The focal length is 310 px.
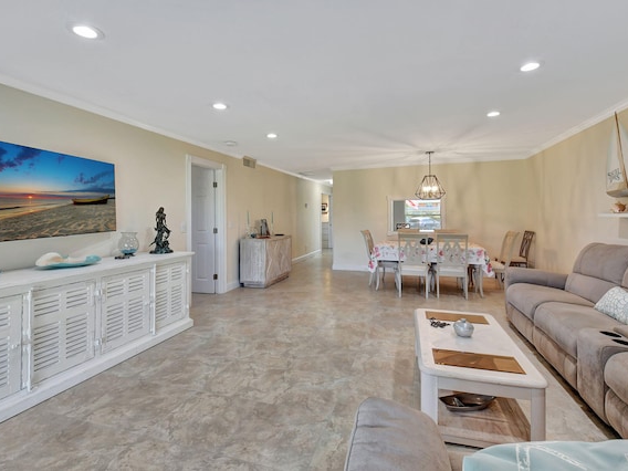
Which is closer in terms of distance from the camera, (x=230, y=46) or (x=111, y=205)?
(x=230, y=46)

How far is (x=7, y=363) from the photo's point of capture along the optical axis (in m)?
2.06

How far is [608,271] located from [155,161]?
4922 mm

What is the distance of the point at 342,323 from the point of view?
369 cm

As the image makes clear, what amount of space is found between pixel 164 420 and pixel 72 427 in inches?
20.9

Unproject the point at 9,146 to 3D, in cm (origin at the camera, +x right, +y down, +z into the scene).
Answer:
(-229, -67, 244)

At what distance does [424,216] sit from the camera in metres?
6.43

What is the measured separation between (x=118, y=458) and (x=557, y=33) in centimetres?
351

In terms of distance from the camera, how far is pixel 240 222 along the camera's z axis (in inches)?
223

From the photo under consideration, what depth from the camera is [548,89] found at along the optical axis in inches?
107

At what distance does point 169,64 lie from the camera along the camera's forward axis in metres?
2.33

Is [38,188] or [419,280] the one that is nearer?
[38,188]

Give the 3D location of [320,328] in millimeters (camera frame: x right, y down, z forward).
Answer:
(77, 1054, 3527)

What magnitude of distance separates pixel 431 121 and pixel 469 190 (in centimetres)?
306

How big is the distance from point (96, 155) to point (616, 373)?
4.32 m

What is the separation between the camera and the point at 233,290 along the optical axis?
5.42 metres

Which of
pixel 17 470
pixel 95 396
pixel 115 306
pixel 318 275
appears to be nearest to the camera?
pixel 17 470

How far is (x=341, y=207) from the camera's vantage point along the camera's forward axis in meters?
7.01

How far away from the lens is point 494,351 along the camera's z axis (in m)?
1.86

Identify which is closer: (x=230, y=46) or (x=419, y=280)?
(x=230, y=46)

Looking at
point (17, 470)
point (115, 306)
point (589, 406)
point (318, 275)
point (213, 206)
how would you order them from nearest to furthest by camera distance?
point (17, 470) < point (589, 406) < point (115, 306) < point (213, 206) < point (318, 275)

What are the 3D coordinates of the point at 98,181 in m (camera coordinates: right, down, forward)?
(-2.07, -0.52, 3.09)

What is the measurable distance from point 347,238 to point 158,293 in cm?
448
